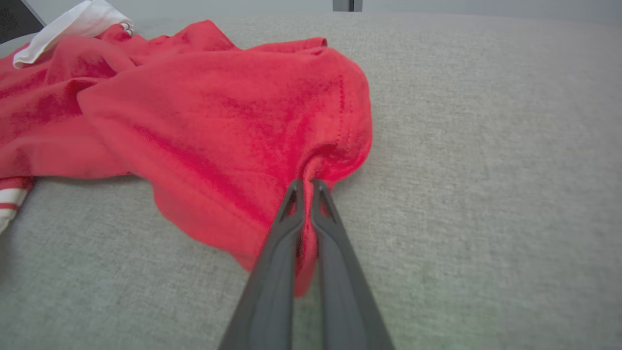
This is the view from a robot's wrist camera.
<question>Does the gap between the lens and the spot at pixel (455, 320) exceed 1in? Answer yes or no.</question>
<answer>Yes</answer>
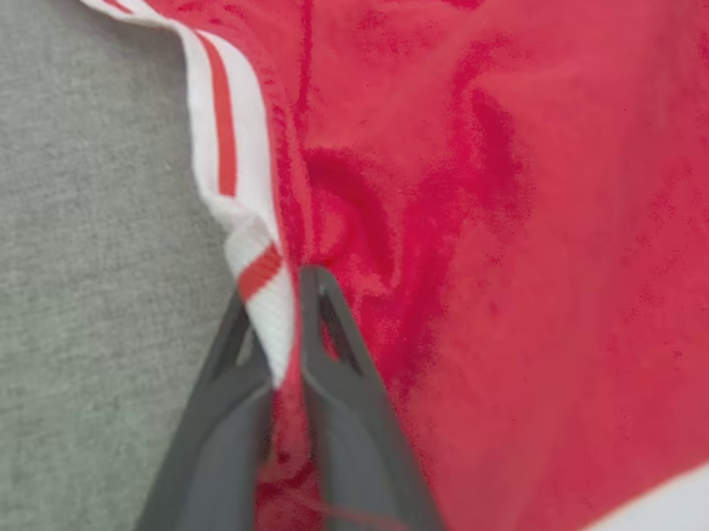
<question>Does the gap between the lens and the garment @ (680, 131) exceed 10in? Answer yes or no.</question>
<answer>No</answer>
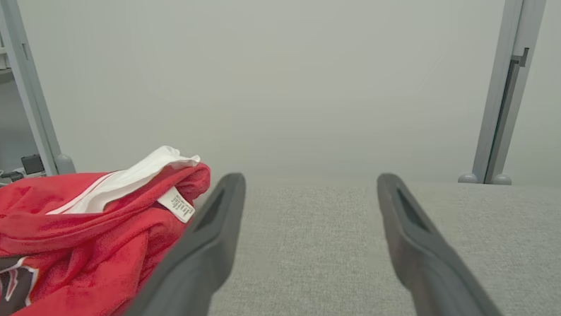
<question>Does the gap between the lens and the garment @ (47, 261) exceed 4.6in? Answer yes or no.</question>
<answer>Yes</answer>
